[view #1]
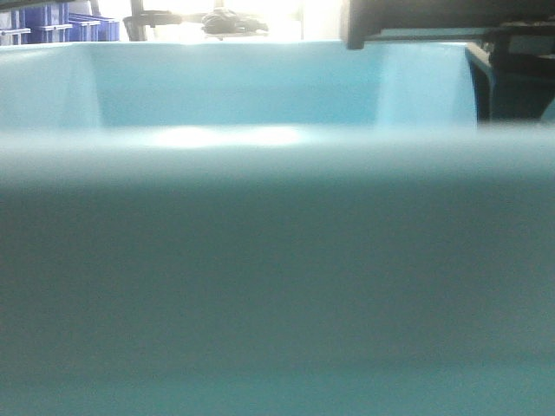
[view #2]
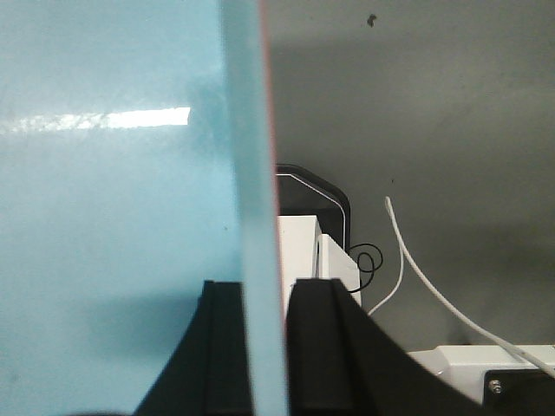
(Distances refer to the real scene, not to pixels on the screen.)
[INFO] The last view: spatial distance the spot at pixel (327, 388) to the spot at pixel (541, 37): 1.12 m
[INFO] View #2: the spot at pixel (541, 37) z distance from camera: 0.96 m
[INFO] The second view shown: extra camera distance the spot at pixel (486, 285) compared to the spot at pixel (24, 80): 0.82 m
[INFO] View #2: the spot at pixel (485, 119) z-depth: 0.96 m
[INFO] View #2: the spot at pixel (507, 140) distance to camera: 0.97 m
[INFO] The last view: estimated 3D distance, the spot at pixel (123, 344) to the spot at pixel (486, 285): 0.99 m
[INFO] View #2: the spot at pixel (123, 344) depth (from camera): 0.17 m
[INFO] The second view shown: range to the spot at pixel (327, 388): 0.08 m
